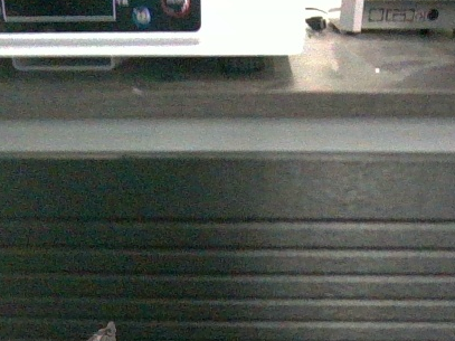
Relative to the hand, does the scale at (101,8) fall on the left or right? Left.
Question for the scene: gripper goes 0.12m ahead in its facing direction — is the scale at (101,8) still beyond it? Yes.
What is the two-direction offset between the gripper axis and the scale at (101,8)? Left by 0.113m, then up by 0.054m.
